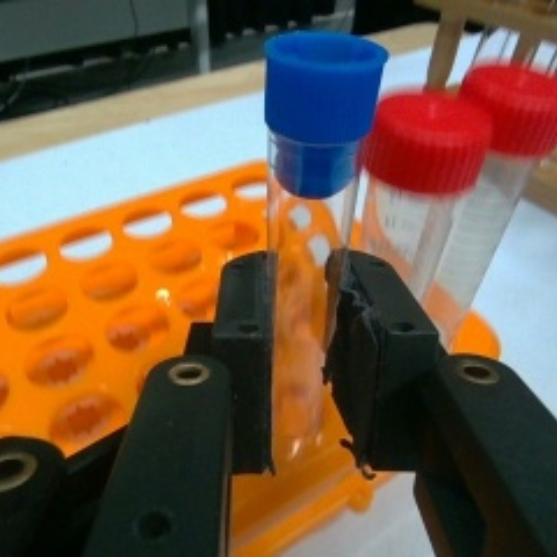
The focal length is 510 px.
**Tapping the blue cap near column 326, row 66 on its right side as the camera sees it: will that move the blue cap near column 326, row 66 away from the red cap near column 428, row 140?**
Yes.

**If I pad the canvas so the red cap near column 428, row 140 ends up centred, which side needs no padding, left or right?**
Left.

